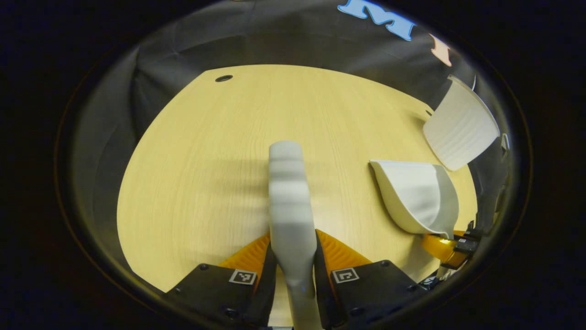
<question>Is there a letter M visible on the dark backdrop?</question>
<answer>Yes, there is.</answer>
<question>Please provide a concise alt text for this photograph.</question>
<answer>A gripper holds a pale object above a wooden table, with a white dustpan-like scoop and a white bin to the right.</answer>
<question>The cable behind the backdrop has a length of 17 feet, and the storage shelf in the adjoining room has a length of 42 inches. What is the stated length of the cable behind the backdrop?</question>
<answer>17 feet</answer>
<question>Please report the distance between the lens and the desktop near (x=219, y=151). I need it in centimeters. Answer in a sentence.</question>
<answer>The desktop near (x=219, y=151) has a depth from the camera of 21.4 centimeters.</answer>
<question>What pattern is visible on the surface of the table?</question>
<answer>A light wood grain</answer>
